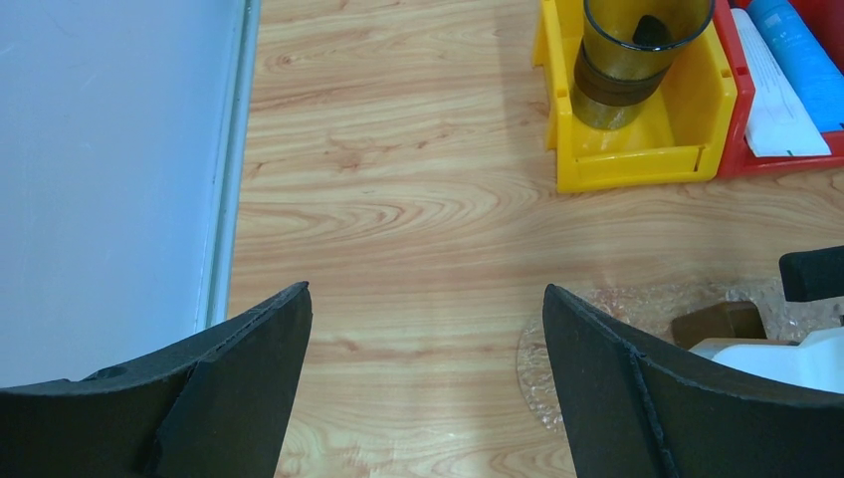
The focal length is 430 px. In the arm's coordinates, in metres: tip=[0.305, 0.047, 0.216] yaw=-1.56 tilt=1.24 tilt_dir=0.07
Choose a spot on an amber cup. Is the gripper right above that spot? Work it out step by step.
Amber cup: pixel (637, 32)
Spot straight below the gripper: (467, 352)
Gap right in the picture ≈ 0.146 m
Gap up in the picture ≈ 0.240 m
Picture right, in the arm's axes = (cos(yaw), sin(yaw)) = (cos(-1.56), sin(-1.56)) = (0.011, -1.000)
Picture up, in the arm's axes = (-sin(yaw), cos(yaw)) = (1.000, 0.011)
Move = gap right * picture right + gap up * picture up = 0.146 * (0.011, -1.000) + 0.240 * (1.000, 0.011) = (0.242, -0.143) m
New position = tip + move = (0.305, 0.047) + (0.242, -0.143) = (0.547, -0.096) m
Length of the move = sqrt(0.242^2 + (-0.143)^2) = 0.281 m
Lined up (within 0.02 m)? 0.281 >= 0.02, so no
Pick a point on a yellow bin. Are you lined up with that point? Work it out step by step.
Yellow bin: pixel (675, 154)
Spot straight below the gripper: (467, 352)
Gap right in the picture ≈ 0.163 m
Gap up in the picture ≈ 0.138 m
Picture right, in the arm's axes = (cos(yaw), sin(yaw)) = (cos(-1.56), sin(-1.56)) = (0.011, -1.000)
Picture up, in the arm's axes = (-sin(yaw), cos(yaw)) = (1.000, 0.011)
Move = gap right * picture right + gap up * picture up = 0.163 * (0.011, -1.000) + 0.138 * (1.000, 0.011) = (0.140, -0.161) m
New position = tip + move = (0.305, 0.047) + (0.140, -0.161) = (0.445, -0.114) m
Length of the move = sqrt(0.140^2 + (-0.161)^2) = 0.213 m
Lined up (within 0.02 m)? 0.213 >= 0.02, so no
